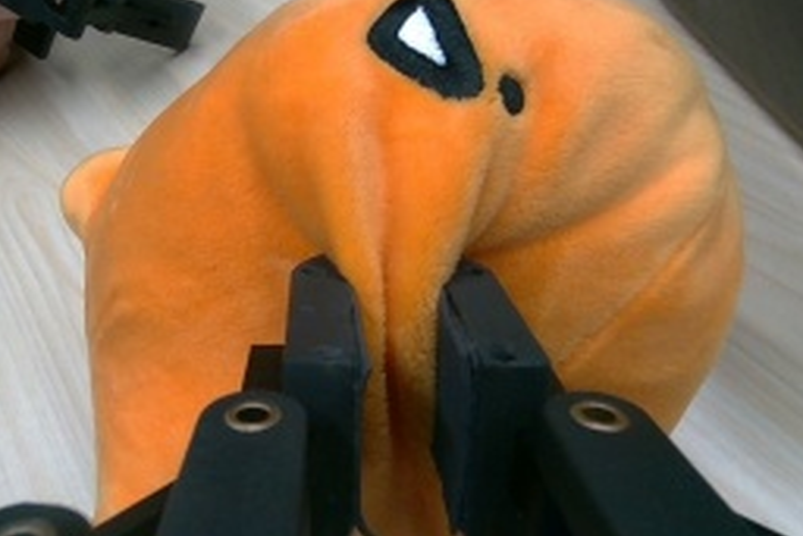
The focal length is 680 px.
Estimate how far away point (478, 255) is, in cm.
10.0
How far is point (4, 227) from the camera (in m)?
0.29
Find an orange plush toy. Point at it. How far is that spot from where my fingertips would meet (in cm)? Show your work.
Where the fingertips would meet: at (381, 302), depth ≈ 11.2 cm
Orange plush toy: at (512, 155), depth ≈ 9.3 cm
Ahead = object depth - fingertip depth = 9.3 - 11.2 = -1.9 cm
Right of the fingertips ≈ 1.6 cm
Down from the fingertips ≈ -2.1 cm
Straight-line distance = sqrt(ahead^2 + right^2 + down^2) = sqrt((-1.9)^2 + 1.6^2 + (-2.1)^2) = 3.3 cm
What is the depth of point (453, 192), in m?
0.09
